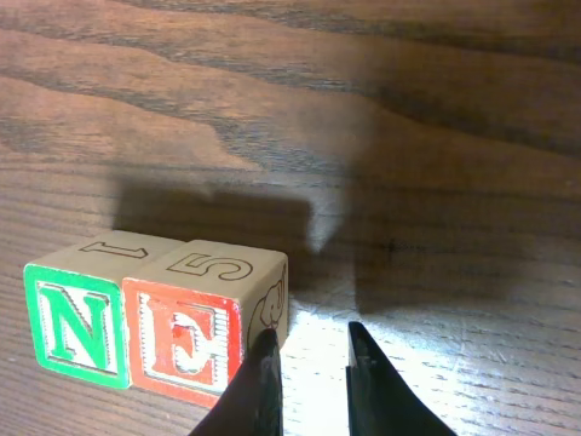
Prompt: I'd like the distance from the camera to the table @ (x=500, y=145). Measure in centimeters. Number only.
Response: 8.6

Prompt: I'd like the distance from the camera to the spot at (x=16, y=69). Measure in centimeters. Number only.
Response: 12.3

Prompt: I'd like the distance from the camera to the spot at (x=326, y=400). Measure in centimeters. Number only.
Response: 11.6

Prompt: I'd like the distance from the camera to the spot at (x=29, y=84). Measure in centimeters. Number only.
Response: 12.3

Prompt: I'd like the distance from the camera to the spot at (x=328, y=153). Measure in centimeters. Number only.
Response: 9.9

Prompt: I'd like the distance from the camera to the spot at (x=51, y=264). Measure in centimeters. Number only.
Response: 9.8

